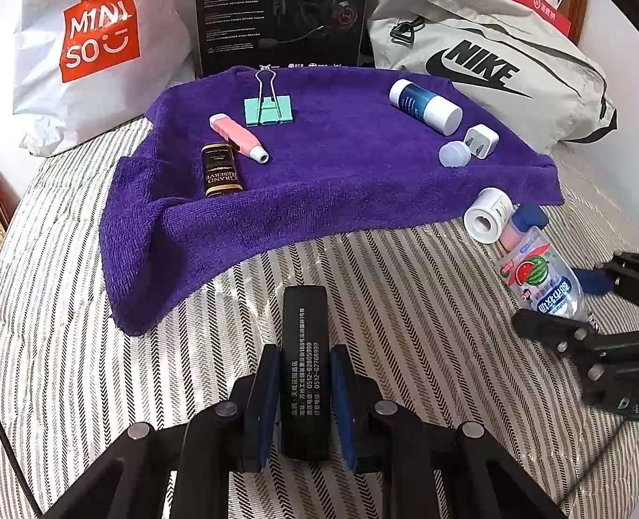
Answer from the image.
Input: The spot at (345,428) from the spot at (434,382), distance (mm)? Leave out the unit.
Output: 62
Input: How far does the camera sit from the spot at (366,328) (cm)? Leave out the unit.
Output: 13.6
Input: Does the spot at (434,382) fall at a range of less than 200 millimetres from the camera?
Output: Yes.
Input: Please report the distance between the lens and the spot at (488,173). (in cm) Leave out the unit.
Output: 17.0
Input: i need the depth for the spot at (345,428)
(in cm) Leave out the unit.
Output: 7.9
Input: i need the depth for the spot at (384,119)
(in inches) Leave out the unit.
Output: 10.3
